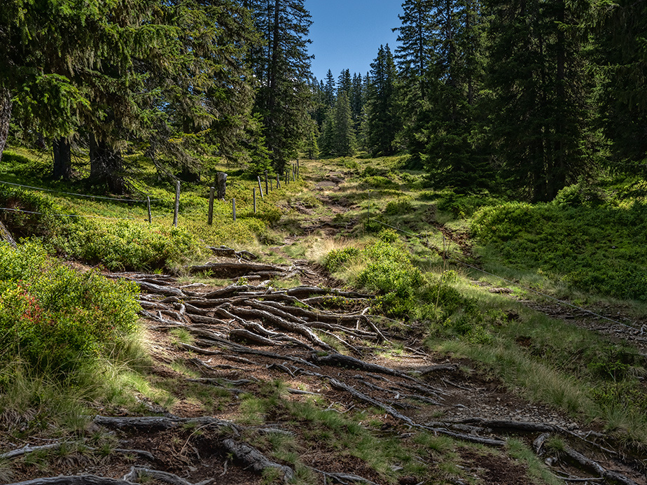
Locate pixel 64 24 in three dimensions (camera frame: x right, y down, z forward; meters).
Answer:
(-4.42, -3.76, 7.95)

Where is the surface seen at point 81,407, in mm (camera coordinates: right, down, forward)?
(-2224, 1508, 4524)

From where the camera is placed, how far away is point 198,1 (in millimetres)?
22140

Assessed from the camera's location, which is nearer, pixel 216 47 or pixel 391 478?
pixel 391 478

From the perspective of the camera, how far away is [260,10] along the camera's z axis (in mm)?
33626

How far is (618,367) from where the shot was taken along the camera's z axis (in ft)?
25.0

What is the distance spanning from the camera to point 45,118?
847 cm

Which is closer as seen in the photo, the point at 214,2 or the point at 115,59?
the point at 115,59

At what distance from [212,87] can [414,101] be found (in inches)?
1049

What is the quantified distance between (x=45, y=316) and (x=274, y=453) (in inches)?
122

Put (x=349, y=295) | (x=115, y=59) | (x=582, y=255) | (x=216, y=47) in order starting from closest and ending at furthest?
(x=115, y=59) < (x=349, y=295) < (x=582, y=255) < (x=216, y=47)

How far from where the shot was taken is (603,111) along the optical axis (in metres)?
19.6

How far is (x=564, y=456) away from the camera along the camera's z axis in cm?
516

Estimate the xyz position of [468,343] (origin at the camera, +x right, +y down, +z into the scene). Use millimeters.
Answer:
(2762, 1883, 8853)

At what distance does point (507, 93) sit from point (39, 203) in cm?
2118

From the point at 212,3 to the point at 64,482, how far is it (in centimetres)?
2407

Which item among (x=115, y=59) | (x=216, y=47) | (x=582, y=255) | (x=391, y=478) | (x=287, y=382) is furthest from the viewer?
(x=216, y=47)

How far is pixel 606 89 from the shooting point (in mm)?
18473

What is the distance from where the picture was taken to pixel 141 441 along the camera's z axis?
4.34 meters

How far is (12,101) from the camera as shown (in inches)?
347

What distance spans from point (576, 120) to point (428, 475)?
21.6 m

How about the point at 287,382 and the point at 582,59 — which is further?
the point at 582,59

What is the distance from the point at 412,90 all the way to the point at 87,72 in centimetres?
3888
